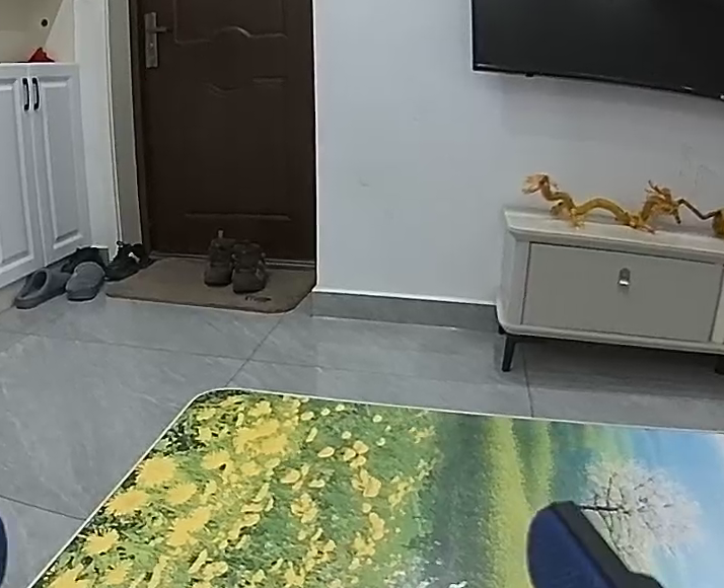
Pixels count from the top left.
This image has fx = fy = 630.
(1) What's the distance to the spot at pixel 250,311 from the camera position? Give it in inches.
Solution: 84.1
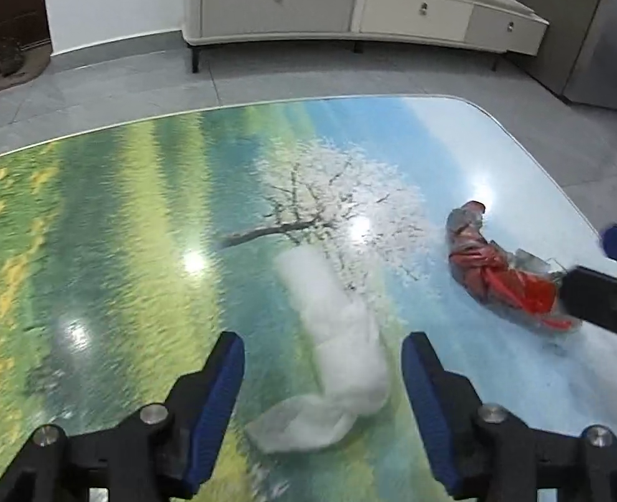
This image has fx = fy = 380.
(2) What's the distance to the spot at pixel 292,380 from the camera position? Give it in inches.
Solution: 5.9
